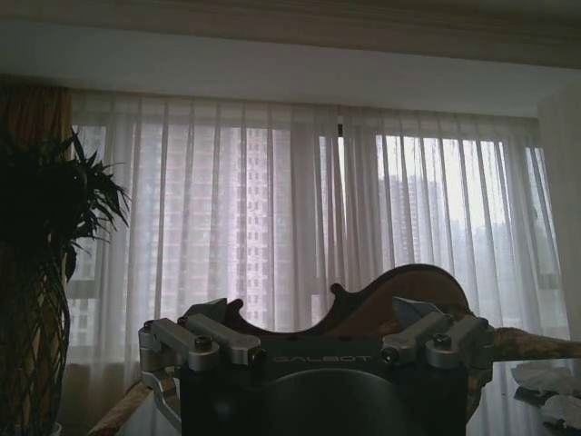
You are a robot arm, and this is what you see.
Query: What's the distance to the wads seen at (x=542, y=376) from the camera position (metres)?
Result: 0.58m
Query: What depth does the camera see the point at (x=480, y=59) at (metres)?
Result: 2.05m
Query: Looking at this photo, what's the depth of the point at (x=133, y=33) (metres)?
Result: 1.80m
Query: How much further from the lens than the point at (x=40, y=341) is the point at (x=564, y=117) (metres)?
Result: 0.44m
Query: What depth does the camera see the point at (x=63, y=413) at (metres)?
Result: 2.20m
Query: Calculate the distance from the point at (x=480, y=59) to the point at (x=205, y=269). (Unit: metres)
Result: 2.14m
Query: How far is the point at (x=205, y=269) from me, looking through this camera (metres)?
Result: 2.45m
